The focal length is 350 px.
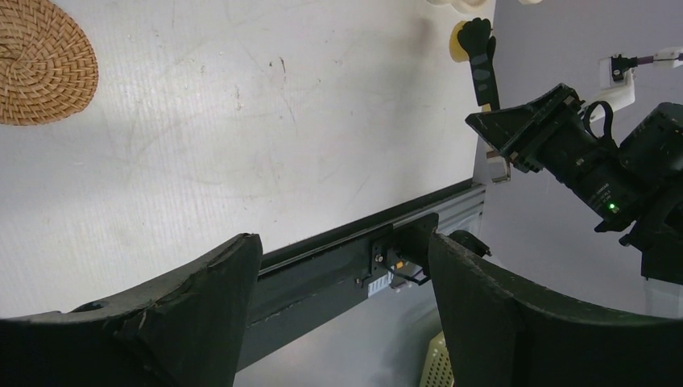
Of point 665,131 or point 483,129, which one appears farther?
point 483,129

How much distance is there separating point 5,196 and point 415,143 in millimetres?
526

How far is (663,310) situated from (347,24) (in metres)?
0.475

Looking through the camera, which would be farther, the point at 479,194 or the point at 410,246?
the point at 479,194

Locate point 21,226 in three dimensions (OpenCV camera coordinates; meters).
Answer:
(-0.269, 0.024, 0.286)

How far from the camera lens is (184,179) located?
364mm

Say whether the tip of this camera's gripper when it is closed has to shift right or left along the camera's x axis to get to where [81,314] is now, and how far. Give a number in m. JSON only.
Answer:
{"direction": "left", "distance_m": 0.049}

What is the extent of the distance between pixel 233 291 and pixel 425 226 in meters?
0.617

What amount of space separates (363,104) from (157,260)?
0.332 metres

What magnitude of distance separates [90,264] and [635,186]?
1.750ft

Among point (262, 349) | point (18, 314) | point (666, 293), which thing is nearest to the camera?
point (18, 314)

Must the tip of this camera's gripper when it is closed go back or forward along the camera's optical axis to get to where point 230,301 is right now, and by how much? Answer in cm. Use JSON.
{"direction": "back", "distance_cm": 3.5}

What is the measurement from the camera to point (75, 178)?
301 mm

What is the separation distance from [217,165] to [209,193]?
0.033m

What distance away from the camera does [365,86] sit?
19.63 inches

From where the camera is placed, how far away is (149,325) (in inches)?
2.68

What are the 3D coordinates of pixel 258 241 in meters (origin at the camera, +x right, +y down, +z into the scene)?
(-0.038, 0.019, 0.152)

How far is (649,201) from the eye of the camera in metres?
0.339

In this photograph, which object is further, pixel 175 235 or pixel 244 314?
pixel 175 235

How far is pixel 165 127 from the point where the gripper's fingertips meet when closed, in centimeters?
27.3

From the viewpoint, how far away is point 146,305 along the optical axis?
7.2cm

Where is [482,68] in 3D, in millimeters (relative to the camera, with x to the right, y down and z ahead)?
(181, -172, 463)

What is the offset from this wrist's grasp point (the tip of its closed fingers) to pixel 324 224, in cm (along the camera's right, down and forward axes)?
(-3.0, 2.1, 36.9)

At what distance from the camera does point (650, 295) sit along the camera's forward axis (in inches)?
13.90

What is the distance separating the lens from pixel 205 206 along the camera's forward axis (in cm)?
38.9

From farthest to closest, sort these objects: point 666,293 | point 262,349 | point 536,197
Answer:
point 536,197 → point 262,349 → point 666,293

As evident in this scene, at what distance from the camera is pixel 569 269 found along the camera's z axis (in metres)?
0.762
